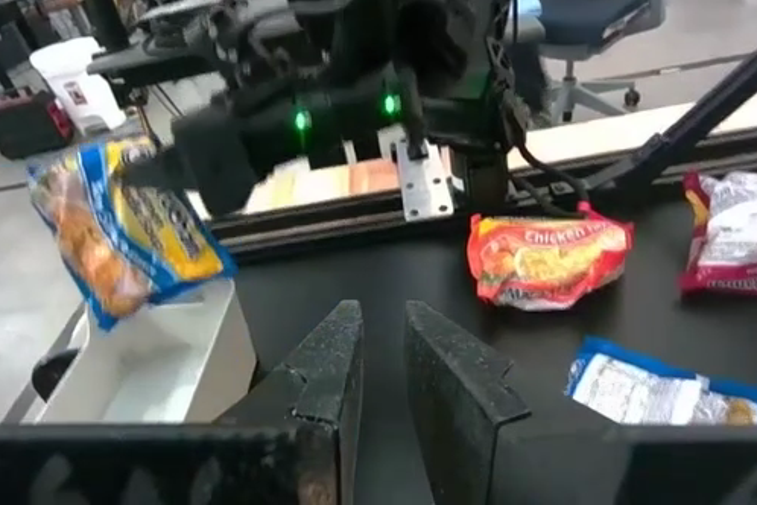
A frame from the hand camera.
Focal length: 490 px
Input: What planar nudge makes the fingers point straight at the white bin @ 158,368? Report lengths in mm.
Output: Left 170 mm, then down 205 mm.
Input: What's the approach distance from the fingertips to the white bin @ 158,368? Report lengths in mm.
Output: Approximately 274 mm.
